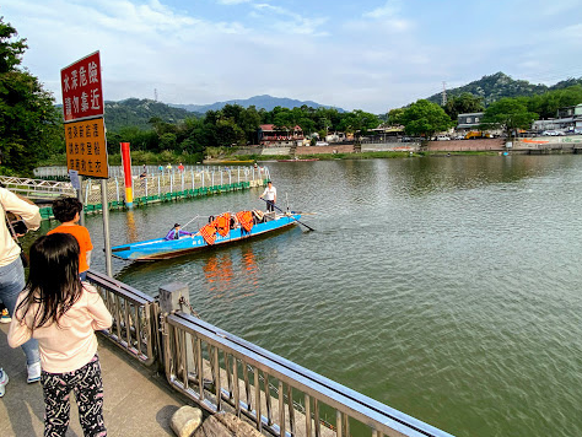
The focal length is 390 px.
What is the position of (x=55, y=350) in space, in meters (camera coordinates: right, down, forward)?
(-1.63, 0.90, 2.74)

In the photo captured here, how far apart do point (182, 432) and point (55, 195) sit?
23.7 meters

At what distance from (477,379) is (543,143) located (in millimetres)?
71986

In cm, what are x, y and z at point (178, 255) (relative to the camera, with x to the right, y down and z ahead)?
(-416, 134, 1438)

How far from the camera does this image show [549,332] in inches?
341

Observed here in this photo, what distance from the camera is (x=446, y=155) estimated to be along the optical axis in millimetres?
69713

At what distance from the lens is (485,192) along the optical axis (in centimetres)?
2820

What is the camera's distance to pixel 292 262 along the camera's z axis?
1397 cm

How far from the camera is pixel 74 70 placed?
5955 mm

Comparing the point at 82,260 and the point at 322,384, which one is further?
the point at 82,260

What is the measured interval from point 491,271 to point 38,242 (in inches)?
496

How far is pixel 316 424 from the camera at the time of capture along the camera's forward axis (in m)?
3.11

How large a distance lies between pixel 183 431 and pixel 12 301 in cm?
211

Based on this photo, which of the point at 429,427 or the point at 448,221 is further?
the point at 448,221

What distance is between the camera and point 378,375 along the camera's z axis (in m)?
7.43

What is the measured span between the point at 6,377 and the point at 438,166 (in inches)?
2079

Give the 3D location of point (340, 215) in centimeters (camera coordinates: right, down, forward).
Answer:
(282, -24, 2201)

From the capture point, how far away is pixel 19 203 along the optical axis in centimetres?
375

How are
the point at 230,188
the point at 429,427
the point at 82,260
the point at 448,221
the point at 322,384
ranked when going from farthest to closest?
the point at 230,188 → the point at 448,221 → the point at 82,260 → the point at 322,384 → the point at 429,427

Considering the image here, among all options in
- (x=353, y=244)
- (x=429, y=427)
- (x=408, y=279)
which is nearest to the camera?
(x=429, y=427)

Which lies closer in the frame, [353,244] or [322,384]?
[322,384]

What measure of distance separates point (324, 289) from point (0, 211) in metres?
8.87

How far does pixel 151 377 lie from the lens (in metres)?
4.31
